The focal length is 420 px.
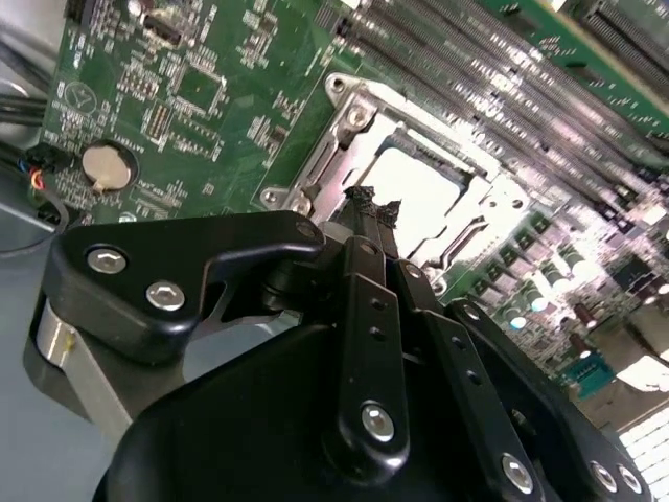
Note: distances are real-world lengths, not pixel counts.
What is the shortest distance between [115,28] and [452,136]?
13.3cm

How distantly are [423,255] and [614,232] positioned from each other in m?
0.089

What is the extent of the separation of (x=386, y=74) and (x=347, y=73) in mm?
15

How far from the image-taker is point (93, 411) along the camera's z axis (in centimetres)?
7.0

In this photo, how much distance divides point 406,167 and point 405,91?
2.9 centimetres

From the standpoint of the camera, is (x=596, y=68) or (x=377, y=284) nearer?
(x=377, y=284)

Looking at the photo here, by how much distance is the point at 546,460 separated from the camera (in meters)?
0.084

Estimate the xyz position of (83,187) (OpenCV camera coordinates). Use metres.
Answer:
(-0.112, -0.028, 0.185)

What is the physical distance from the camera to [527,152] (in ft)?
0.553

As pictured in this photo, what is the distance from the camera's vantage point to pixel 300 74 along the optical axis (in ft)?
0.516

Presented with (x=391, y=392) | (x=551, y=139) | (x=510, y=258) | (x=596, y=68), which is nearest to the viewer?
(x=391, y=392)

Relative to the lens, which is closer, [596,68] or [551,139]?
[596,68]

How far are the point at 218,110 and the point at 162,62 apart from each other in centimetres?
2.6

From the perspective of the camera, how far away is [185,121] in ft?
0.551

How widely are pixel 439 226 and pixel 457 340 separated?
96 millimetres

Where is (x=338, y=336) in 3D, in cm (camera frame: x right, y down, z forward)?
(0.1, 1.7, 8.2)

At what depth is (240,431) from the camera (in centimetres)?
6.0

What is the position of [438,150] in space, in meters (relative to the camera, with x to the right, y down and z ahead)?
(0.043, -0.040, 0.169)

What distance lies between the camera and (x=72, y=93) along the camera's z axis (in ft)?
0.535

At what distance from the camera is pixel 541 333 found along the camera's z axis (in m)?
0.224

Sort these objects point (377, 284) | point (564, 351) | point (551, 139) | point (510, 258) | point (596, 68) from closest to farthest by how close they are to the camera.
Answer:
point (377, 284)
point (596, 68)
point (551, 139)
point (510, 258)
point (564, 351)

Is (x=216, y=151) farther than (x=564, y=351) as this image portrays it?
No

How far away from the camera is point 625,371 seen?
0.649ft
